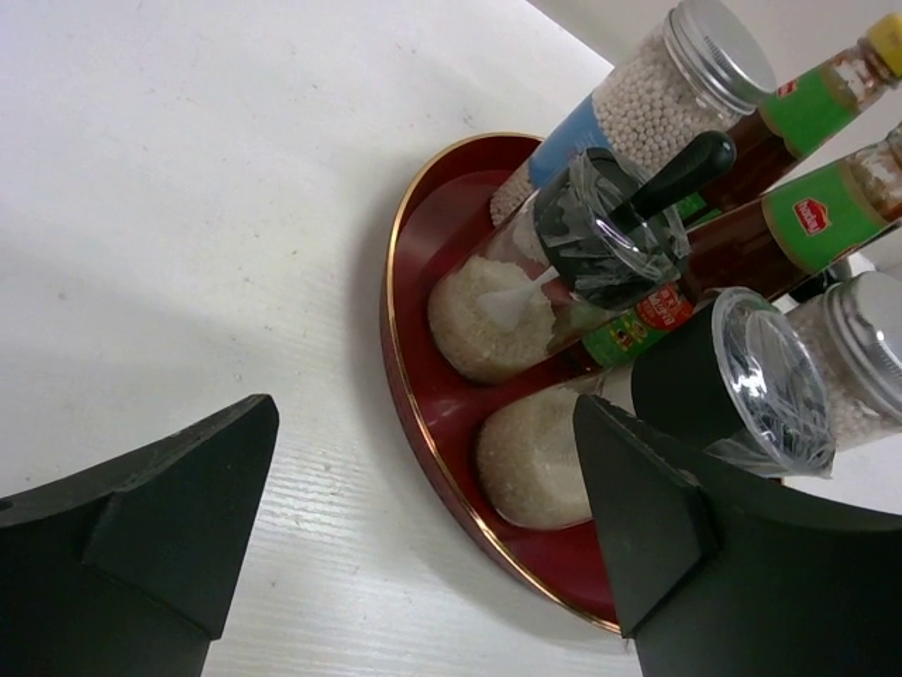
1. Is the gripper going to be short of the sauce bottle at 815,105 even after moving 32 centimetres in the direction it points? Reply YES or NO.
NO
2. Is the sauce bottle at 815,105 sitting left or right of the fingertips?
right
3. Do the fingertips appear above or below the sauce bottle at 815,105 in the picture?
below
